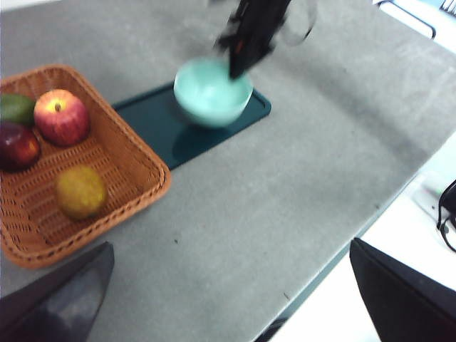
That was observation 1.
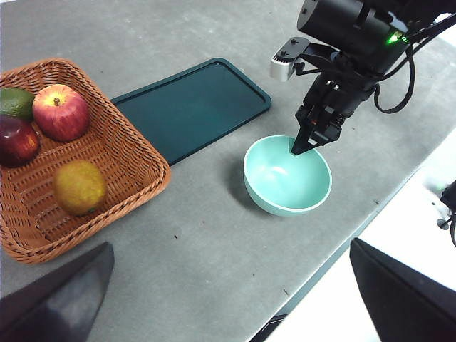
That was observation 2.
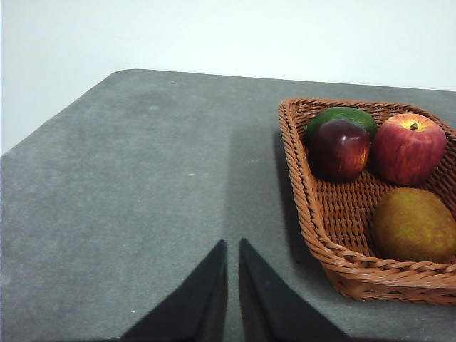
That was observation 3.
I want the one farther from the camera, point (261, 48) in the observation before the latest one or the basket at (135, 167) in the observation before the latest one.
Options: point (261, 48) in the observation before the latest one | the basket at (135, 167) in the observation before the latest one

point (261, 48) in the observation before the latest one

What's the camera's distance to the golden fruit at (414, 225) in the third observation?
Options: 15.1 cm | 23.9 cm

23.9 cm

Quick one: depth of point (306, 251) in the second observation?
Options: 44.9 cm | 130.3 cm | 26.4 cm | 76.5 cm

44.9 cm

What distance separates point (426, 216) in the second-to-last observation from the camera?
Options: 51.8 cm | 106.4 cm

51.8 cm

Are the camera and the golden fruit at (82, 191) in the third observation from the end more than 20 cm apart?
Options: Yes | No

Yes

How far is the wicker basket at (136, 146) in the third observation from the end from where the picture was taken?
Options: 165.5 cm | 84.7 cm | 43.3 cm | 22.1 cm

43.3 cm

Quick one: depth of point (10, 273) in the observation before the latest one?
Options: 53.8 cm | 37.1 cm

37.1 cm

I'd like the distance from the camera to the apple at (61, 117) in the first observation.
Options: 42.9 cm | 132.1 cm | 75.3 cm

42.9 cm

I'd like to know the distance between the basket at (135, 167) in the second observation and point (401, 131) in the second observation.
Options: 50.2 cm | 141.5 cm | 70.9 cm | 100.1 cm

50.2 cm

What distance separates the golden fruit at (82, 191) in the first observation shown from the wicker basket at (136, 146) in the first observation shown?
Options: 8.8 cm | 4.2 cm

8.8 cm

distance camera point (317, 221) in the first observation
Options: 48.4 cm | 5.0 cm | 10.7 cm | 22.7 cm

48.4 cm

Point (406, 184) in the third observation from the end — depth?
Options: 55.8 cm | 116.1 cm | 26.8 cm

55.8 cm

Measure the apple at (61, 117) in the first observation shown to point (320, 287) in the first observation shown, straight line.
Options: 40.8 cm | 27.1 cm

40.8 cm

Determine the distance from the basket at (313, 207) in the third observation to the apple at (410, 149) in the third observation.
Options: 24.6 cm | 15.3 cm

15.3 cm

